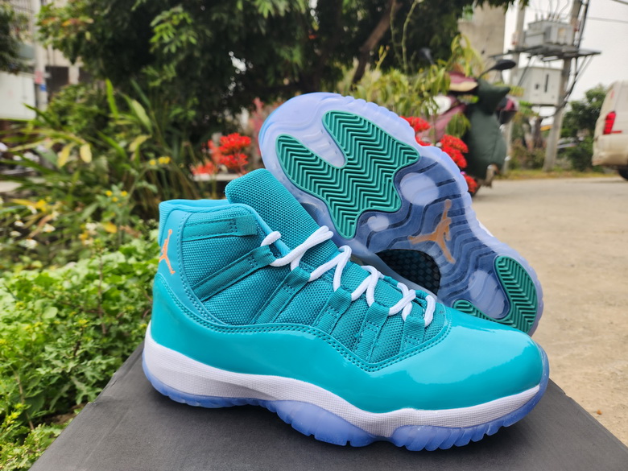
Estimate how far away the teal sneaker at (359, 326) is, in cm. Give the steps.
Opposite edges: (155, 273), (547, 380)
Actual span across the view ≈ 28.7 cm
Span in pixels = √((547 - 155)² + (380 - 273)²) = 406 px
Focal length ≈ 420 px
Distance = focal length · actual span / span in pixels = 420 · 28.7 / 406 = 29.7 cm
